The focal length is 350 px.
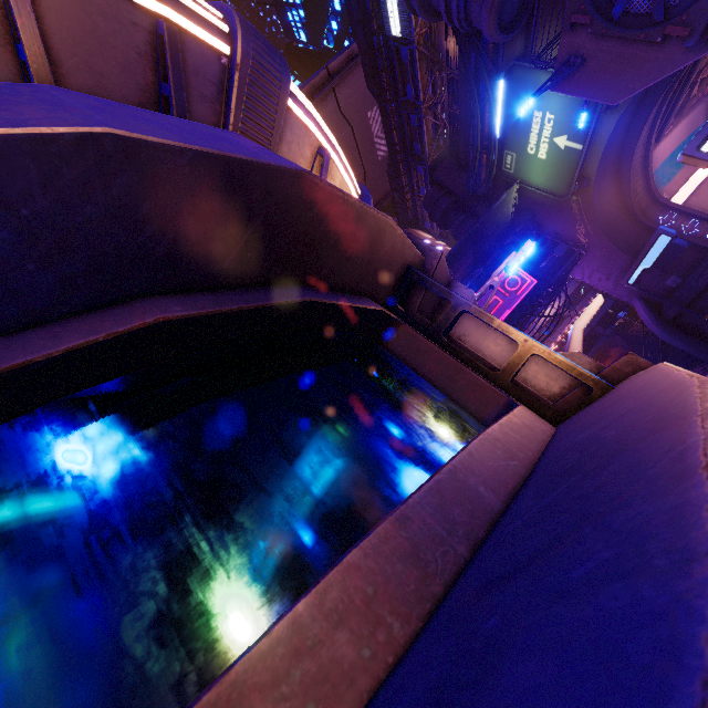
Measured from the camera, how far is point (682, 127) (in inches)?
998

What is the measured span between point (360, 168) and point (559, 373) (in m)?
8.40

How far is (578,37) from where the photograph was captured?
42.4ft

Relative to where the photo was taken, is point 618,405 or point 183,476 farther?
point 618,405

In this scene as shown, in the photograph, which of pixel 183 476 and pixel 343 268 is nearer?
pixel 183 476

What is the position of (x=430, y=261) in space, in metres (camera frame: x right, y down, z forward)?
(0.65, -0.78, 3.00)

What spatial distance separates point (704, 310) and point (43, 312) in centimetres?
3223

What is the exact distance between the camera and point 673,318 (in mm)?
24812

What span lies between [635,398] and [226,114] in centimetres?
317

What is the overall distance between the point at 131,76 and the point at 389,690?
3209 mm

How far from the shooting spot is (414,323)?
2.64m

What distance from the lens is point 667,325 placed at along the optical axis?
2494cm

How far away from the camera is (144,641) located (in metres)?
0.79

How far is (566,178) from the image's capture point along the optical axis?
73.8 ft

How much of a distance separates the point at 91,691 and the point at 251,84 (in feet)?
11.3

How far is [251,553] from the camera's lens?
37.4 inches

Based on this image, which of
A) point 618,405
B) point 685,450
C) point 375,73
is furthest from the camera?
point 375,73

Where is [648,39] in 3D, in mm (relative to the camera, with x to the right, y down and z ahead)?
(9083, -9696, 10906)

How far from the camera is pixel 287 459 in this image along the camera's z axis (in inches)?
47.1

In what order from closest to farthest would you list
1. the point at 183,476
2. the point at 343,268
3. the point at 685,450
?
1. the point at 685,450
2. the point at 183,476
3. the point at 343,268

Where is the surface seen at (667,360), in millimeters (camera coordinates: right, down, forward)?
(27450, 533, 30984)

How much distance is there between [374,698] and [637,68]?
61.3 ft

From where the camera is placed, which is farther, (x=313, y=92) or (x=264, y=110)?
(x=313, y=92)
